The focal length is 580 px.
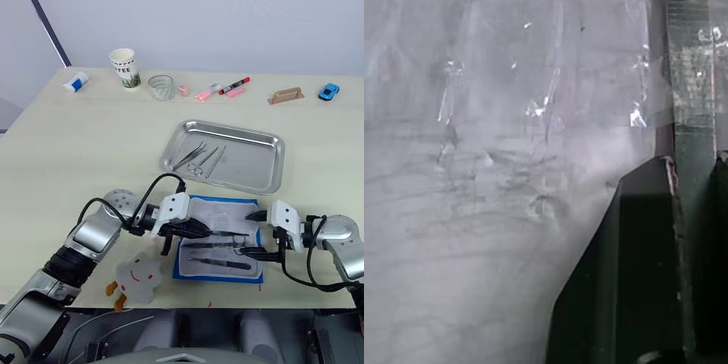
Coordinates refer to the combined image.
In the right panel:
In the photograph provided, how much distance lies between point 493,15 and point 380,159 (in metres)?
0.039

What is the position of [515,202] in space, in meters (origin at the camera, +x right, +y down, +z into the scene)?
(-0.005, 0.003, 0.105)

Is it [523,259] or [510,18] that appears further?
[510,18]

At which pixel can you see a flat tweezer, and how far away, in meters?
(684, 12), 0.115 meters

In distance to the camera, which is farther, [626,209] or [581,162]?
[581,162]

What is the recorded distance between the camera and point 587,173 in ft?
0.345

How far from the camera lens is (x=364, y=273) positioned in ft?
0.344

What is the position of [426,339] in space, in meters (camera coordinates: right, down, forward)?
(-0.018, 0.024, 0.098)

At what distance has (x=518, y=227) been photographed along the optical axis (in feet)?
0.339

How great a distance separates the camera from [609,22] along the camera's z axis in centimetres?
12.1

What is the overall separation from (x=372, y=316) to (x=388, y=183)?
0.078ft

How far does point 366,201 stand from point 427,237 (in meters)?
0.015

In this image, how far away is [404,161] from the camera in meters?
0.114

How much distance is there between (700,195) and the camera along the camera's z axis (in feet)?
0.308

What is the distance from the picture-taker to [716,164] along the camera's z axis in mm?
93

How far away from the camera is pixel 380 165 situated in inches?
4.50

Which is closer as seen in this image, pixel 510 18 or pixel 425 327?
pixel 425 327
